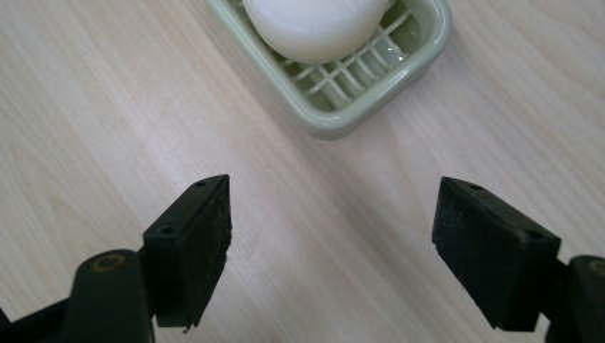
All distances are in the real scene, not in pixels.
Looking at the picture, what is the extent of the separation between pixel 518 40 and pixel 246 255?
19.0 centimetres

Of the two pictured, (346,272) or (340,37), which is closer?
(340,37)

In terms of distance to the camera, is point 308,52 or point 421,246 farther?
point 421,246

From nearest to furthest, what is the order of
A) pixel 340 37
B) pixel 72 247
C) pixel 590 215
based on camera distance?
pixel 340 37, pixel 590 215, pixel 72 247

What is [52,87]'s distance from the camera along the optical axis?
7.29 inches

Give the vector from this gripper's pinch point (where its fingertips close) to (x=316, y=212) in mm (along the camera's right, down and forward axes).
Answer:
(-1, 14, 63)

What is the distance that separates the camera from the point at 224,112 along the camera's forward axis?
0.178m

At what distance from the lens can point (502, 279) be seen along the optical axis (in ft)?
0.228

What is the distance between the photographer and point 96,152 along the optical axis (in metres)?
0.184

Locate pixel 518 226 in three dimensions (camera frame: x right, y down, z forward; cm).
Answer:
(4.8, 1.2, 6.8)

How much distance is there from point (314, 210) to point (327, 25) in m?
0.096

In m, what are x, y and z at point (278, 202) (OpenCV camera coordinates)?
(-0.013, 0.017, 0.177)

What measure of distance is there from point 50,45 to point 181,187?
4.63 inches

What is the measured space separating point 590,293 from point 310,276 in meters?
0.136

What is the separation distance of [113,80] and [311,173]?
0.130m

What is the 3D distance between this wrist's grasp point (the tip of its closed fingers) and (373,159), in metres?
0.069

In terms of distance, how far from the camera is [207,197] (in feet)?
0.272

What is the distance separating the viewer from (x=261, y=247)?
0.585ft

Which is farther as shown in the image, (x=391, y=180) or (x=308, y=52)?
(x=391, y=180)

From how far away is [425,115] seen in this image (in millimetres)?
170

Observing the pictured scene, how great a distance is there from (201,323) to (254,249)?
55 mm

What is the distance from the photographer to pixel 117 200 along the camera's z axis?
0.604 feet

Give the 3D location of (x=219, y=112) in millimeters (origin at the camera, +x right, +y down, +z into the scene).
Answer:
(-47, -35, 178)

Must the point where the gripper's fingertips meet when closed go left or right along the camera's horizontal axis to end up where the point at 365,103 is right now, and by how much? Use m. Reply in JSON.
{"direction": "right", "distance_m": 0.020}

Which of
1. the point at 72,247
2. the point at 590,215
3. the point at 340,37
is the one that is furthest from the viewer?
the point at 72,247

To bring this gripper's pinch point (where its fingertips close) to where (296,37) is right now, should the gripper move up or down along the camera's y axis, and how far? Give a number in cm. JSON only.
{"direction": "up", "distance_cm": 6.3}

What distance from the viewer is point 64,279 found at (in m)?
0.188
